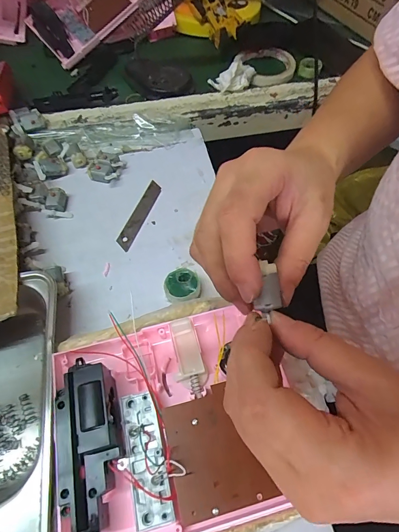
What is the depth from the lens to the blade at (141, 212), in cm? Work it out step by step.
Opposite edges: (157, 183), (121, 247)
True size across the view ≈ 8.3 cm
Apparent size = √((157 − 121)² + (247 − 183)²) = 73 px
Focal length ≈ 320 px
Depth = focal length × true size / apparent size = 320 × 8.3 / 73 = 36.4 cm
